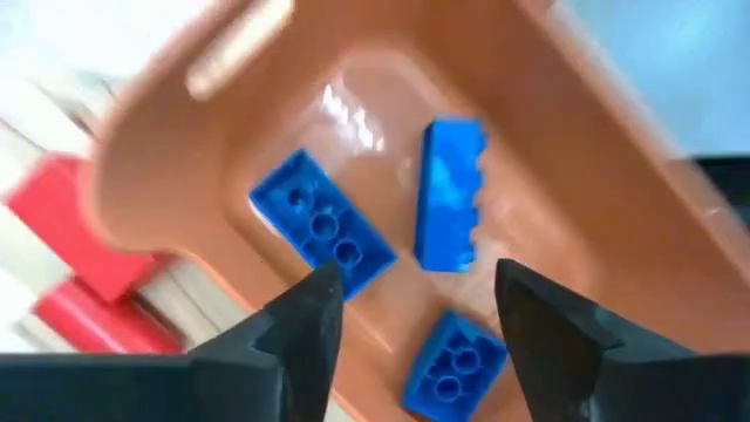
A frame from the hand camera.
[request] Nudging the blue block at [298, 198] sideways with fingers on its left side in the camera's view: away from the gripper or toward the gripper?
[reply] toward the gripper
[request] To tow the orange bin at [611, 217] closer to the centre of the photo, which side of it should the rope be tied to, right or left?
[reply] left
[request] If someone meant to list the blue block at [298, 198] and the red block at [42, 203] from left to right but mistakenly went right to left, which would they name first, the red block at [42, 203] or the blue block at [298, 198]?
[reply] the blue block
